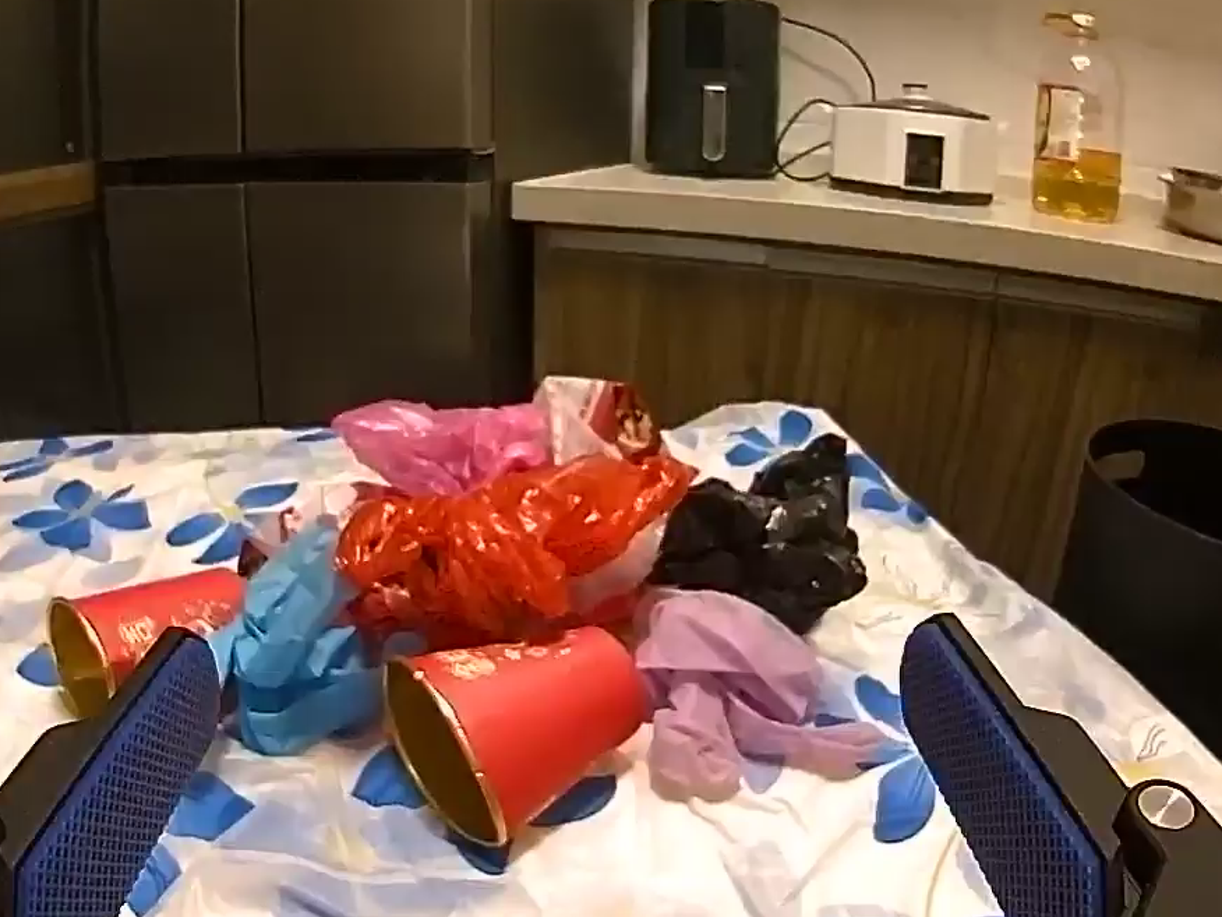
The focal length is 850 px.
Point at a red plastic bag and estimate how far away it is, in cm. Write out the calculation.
Location: (488, 565)
Endpoints: (508, 474), (535, 635)
Size in the image = sqrt((535 - 508)^2 + (635 - 474)^2) = 163 px
Real size ≈ 6.6 cm
Depth = focal length * real size / size in the image = 850 * 6.6 / 163 = 34.4 cm
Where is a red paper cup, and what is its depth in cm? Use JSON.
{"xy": [497, 729], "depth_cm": 28.1}
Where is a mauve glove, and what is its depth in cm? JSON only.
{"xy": [728, 679], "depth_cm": 34.1}
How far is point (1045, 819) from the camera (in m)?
0.069
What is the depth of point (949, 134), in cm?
111.2
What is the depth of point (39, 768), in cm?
7.3
